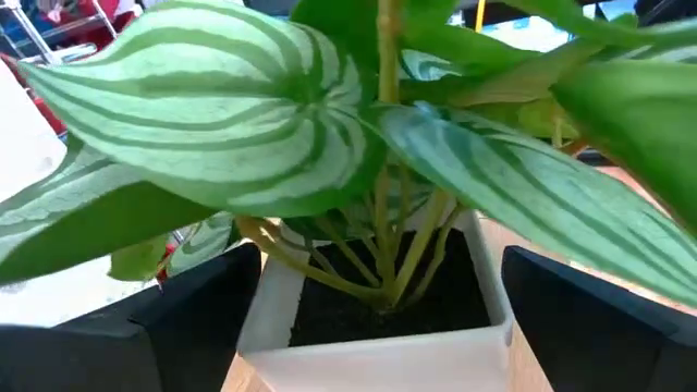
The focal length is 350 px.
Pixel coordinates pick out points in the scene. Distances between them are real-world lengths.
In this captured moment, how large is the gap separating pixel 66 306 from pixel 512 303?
1.14m

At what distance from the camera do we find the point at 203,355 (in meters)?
0.07

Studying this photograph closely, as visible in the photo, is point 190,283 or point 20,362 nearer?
point 20,362

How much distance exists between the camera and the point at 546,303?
0.09 m

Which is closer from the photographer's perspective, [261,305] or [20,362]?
[20,362]

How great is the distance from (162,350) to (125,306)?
0.040 ft

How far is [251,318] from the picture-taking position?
0.09 metres

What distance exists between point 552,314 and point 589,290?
0.041 ft

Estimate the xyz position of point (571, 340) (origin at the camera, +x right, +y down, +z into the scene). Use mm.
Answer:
(49, 32, 78)

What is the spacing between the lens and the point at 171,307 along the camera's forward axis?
0.06 meters

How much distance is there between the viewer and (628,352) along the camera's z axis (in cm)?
6.4

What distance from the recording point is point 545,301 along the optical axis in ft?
0.28

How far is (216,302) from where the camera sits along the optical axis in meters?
0.08

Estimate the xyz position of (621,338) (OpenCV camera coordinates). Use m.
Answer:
(0.051, 0.026, 0.066)

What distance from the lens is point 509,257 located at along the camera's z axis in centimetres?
10.3

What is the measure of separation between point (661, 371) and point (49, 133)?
1.18m
